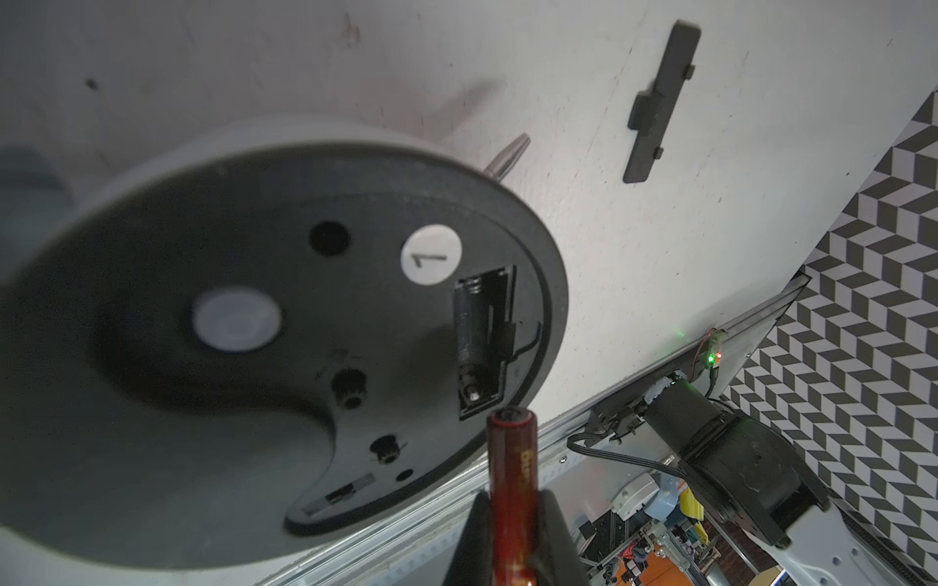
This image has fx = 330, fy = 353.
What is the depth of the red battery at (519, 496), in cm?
8.2
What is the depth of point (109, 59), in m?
0.07
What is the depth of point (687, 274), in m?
0.28
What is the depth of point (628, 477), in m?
0.60
